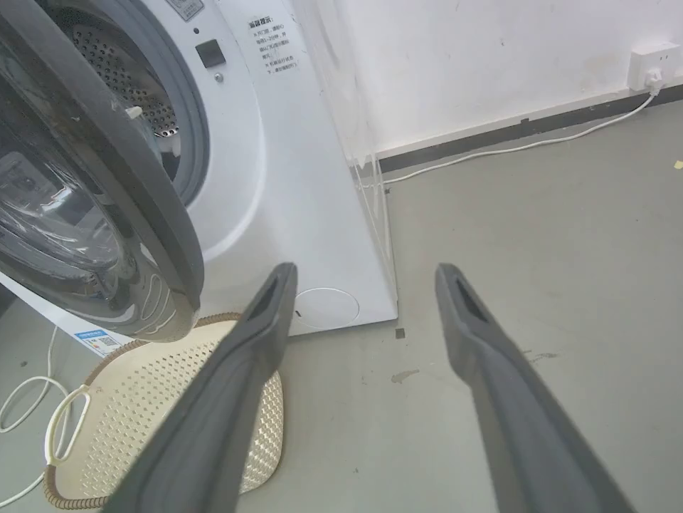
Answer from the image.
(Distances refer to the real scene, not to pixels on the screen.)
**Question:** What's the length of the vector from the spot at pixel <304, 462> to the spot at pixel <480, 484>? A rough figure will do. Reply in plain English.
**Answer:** The spot at pixel <304, 462> and the spot at pixel <480, 484> sit about 24 cm from each other.

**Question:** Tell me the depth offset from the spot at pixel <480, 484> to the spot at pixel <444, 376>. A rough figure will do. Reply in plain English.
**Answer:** The extra depth of the spot at pixel <444, 376> over the spot at pixel <480, 484> is 11 cm.

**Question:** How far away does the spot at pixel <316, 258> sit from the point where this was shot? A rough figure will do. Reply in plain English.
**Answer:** In this image, the depth of the spot at pixel <316, 258> is roughly 50 cm.

